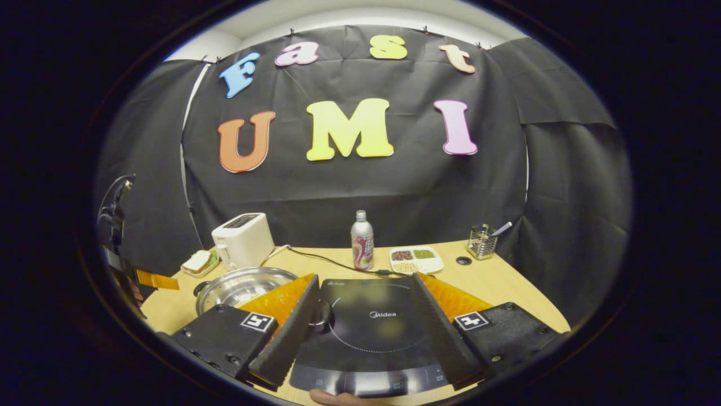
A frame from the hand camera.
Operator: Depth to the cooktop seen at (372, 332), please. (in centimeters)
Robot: around 24.0 centimeters
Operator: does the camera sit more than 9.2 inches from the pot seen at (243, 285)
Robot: yep
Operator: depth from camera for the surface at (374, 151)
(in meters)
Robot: around 0.710 meters
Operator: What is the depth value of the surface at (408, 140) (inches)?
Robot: around 26.9 inches
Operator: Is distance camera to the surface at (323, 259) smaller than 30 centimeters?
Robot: nope
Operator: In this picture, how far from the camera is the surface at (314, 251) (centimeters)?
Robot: around 65.3 centimeters
